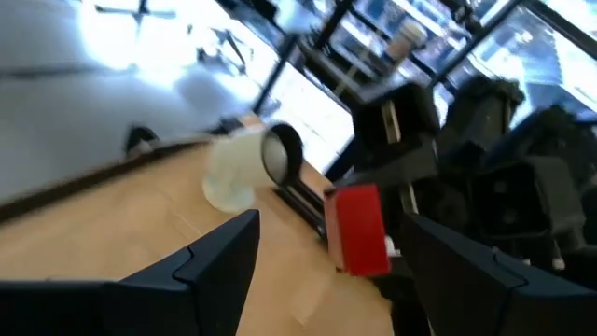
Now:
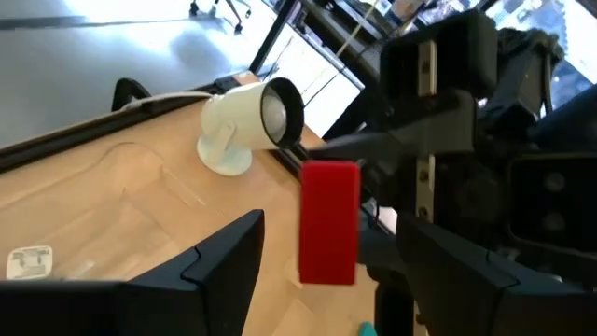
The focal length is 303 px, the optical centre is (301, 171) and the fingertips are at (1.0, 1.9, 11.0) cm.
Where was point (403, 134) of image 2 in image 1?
[386, 171]
